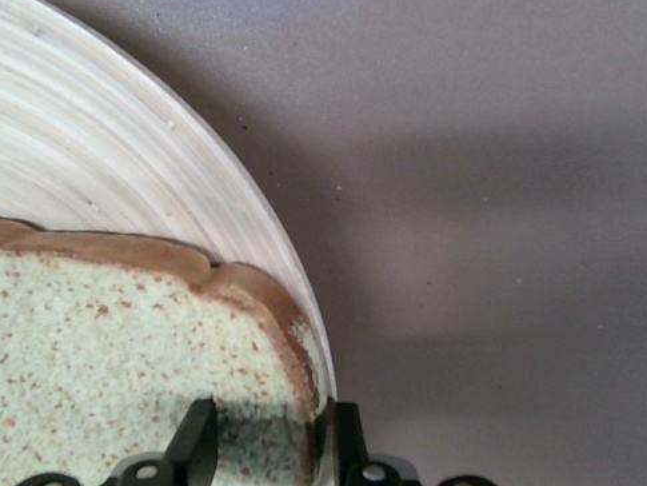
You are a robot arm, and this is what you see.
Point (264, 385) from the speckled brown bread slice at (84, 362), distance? Roughly 2.3 inches.
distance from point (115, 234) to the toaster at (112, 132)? No toaster in view, so I can't say.
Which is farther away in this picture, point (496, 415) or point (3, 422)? Point (496, 415) sits farther back.
